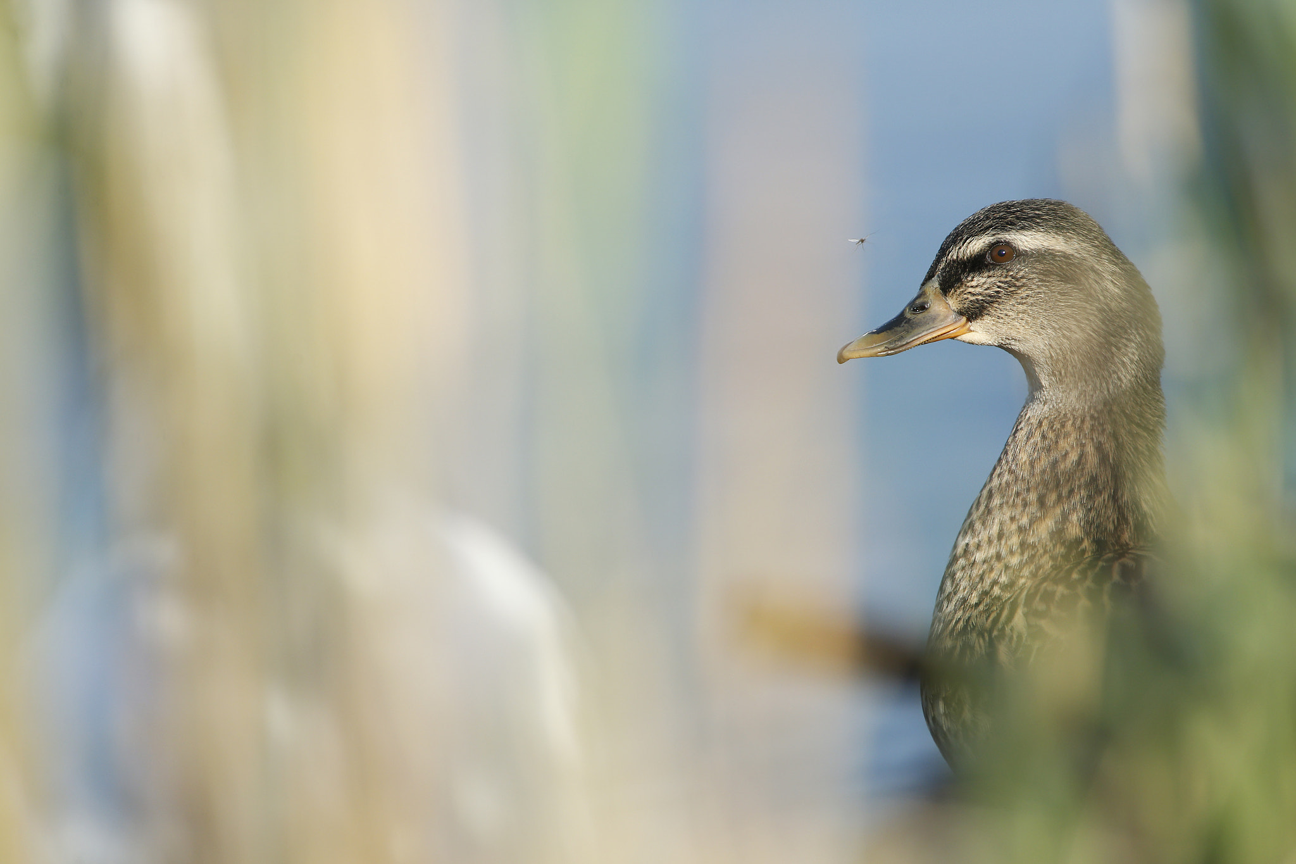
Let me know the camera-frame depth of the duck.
The duck sits about 0.666 m away.

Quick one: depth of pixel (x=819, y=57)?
About 0.407 m.

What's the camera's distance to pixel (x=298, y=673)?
Its depth is about 0.391 m.

